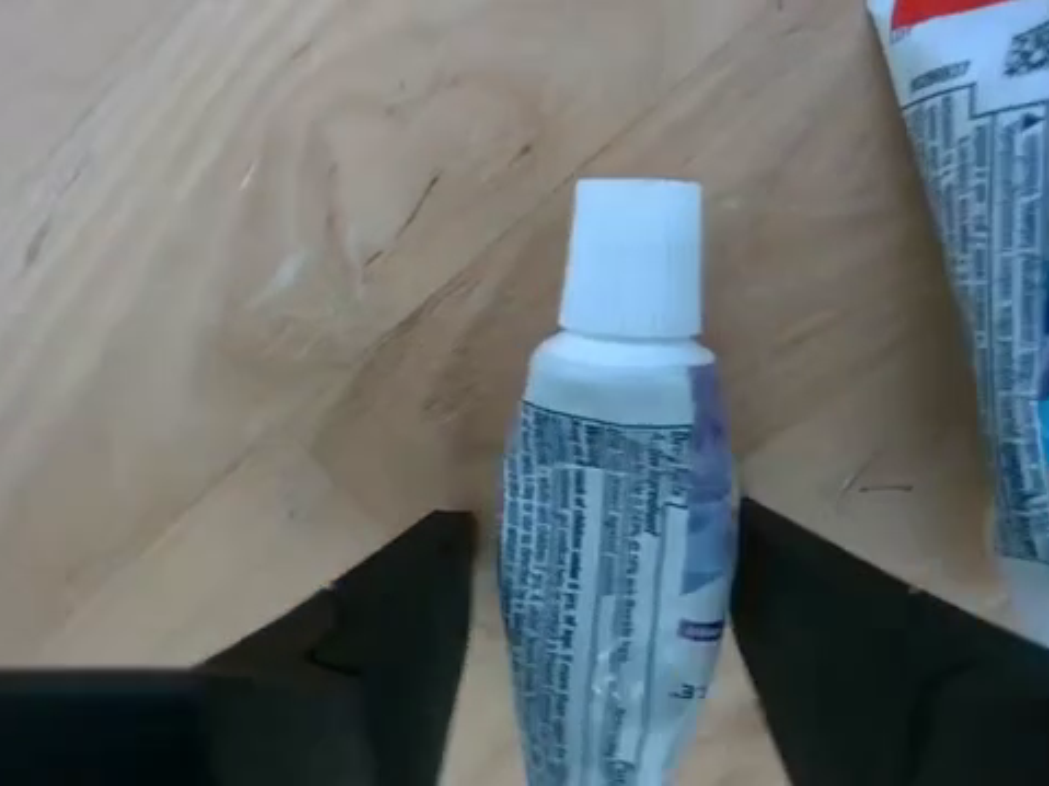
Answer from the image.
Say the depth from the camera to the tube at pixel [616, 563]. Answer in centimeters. 8.1 cm
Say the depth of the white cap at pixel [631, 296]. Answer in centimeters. 7.9 cm
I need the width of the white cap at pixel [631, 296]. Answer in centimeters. 1.5 cm
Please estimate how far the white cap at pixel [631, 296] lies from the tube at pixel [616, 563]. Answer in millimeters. 30 mm
